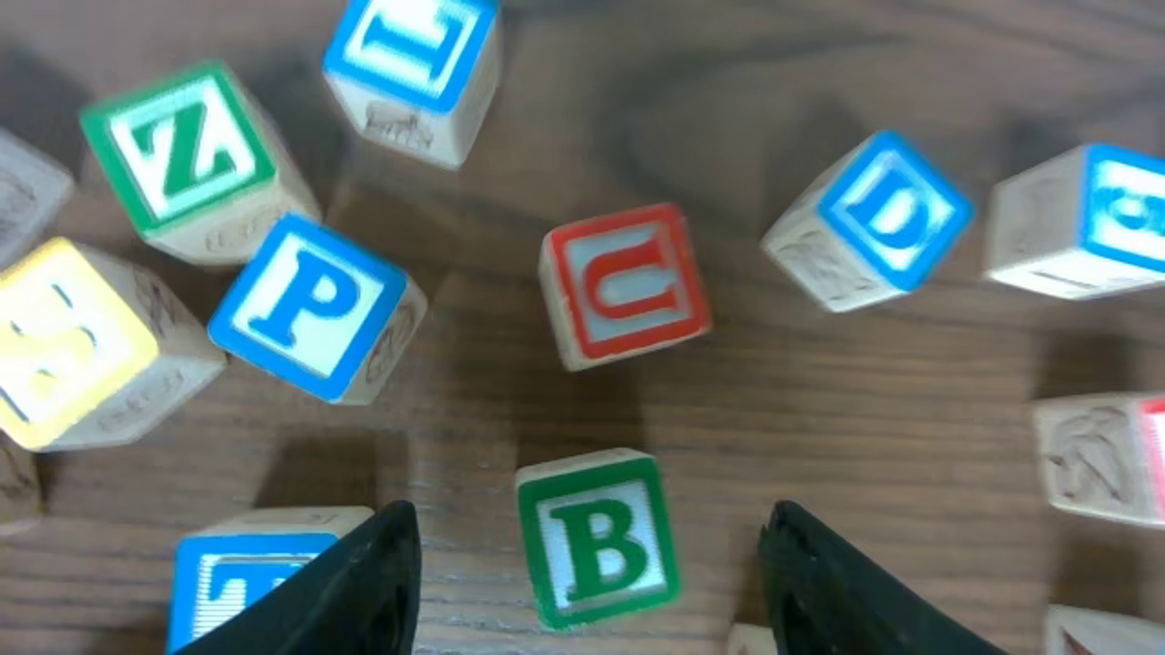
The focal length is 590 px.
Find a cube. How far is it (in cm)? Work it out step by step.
Pixel: (871, 226)
Edges: (809, 294), (931, 167)
Size in the image = sqrt((931 - 809)^2 + (294 - 167)^2) = 176 px
Real size: about 4.3 cm
Depth = focal length * real size / size in the image = 590 * 4.3 / 176 = 14.4 cm
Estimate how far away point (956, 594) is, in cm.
15.9
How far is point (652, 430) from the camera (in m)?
0.154
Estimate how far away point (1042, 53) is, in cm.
18.7
